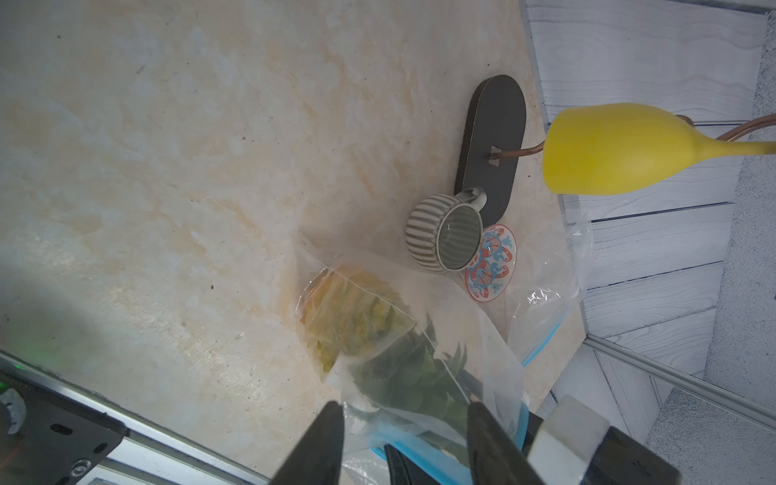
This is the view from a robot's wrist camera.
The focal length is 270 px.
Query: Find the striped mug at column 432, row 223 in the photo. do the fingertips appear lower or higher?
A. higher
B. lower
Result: B
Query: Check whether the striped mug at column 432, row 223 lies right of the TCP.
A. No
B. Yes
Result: B
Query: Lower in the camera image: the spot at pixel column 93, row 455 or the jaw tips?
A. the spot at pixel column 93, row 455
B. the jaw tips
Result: A
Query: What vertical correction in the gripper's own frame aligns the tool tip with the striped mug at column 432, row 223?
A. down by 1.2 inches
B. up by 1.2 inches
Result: A
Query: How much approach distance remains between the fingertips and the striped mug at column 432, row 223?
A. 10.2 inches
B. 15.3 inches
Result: A
